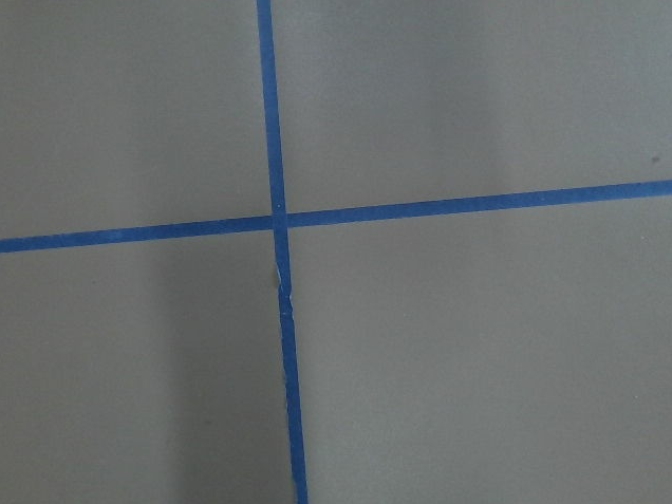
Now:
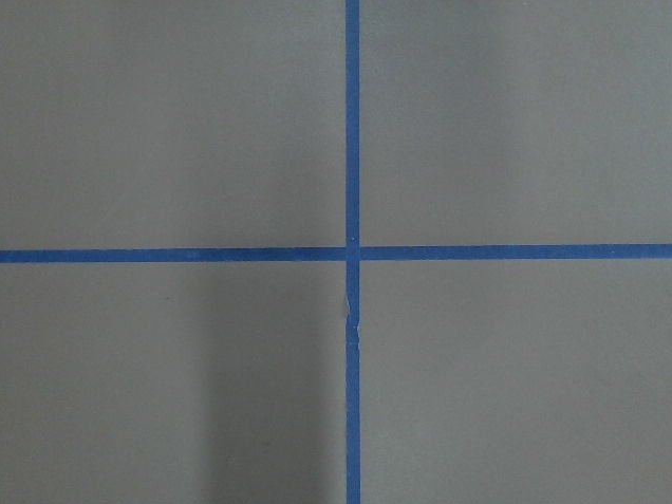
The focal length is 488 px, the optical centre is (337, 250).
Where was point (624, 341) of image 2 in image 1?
[561, 289]
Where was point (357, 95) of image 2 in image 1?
[272, 57]
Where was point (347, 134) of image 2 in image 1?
[264, 98]
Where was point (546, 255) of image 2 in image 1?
[476, 207]
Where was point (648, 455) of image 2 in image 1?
[592, 403]
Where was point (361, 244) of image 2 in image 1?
[288, 211]
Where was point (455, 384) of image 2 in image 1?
[393, 346]
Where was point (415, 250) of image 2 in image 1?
[343, 213]
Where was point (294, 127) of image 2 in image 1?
[209, 95]
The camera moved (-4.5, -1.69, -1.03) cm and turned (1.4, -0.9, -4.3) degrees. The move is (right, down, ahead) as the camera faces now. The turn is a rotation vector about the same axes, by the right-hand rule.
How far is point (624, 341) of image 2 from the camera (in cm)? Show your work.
Match in image 1: (561, 289)
Lens distortion: small
With the camera's turn undone = (561, 289) rotated by (-1.4, 0.9, 4.3) degrees = (567, 319)
Shift in x = 567 - 624 = -57 px
Pixels from centre = 567 - 337 = 230 px
Depth = (focal length * move right - pixels from centre * move ahead) / shift = (488 * (-4.5) - 230 * (-1.03)) / (-57) = (-2196 - (-236.9)) / (-57) = -1959.1 / (-57) = 34.4 cm
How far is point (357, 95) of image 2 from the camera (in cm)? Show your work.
Match in image 1: (272, 57)
Lens distortion: small
With the camera's turn undone = (272, 57) rotated by (-1.4, 0.9, 4.3) degrees = (294, 67)
Shift in x = 294 - 357 = -63 px
Pixels from centre = 294 - 337 = -43 px
Depth = (focal length * move right - pixels from centre * move ahead) / shift = (488 * (-4.5) - (-43) * (-1.03)) / (-63) = (-2196 - 44.29) / (-63) = -2240.29 / (-63) = 35.6 cm
